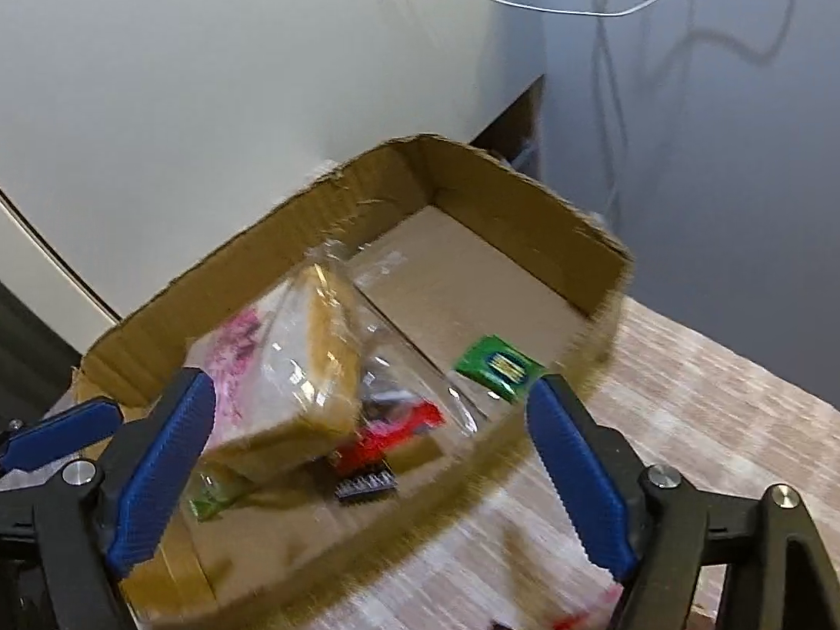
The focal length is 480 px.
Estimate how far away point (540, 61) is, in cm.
61.5
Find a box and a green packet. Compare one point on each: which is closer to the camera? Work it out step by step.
Box: pixel (488, 159), depth: about 24.2 cm
Green packet: pixel (499, 371), depth: about 21.7 cm
Compare the depths: 21.7 < 24.2
Closer: green packet
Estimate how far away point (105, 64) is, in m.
0.261
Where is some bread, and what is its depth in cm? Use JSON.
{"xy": [301, 382], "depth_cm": 18.4}
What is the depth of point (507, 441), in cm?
18.4
